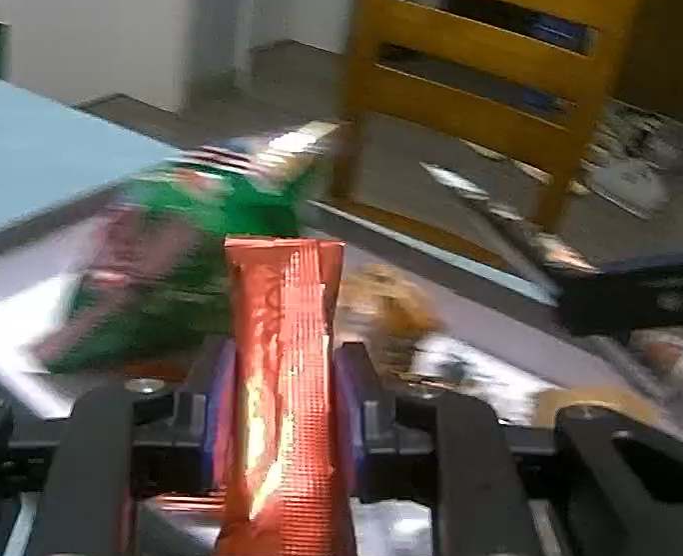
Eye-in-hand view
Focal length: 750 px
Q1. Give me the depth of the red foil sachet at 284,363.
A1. 5.9 inches

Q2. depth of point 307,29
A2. 151.8 inches

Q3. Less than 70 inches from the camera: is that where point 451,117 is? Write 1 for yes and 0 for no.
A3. 1

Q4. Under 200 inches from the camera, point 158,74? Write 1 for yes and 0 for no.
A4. 1

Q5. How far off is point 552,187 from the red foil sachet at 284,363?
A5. 41.2 inches

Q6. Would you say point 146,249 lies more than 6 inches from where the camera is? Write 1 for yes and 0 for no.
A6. 1

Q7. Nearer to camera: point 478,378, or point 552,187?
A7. point 478,378

